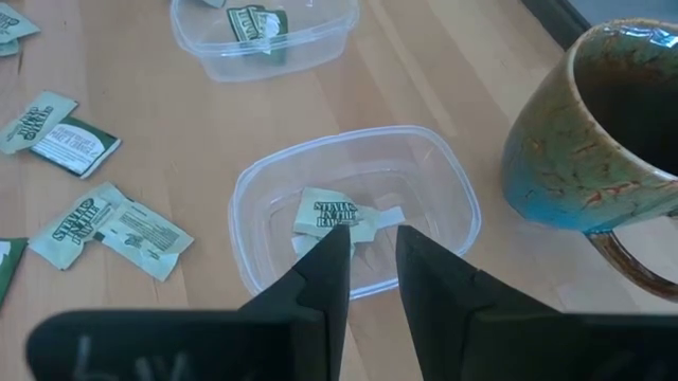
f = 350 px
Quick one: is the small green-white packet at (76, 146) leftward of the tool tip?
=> Yes.
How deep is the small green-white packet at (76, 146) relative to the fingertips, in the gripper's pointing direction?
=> About 0.162 m.
